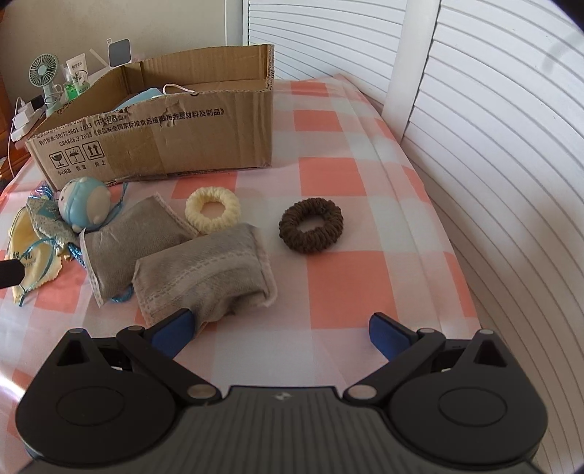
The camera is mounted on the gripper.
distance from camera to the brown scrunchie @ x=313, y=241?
0.18 meters
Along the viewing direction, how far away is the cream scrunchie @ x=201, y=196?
0.21 meters
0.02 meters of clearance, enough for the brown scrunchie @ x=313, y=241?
no
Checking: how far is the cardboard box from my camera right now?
0.20 meters
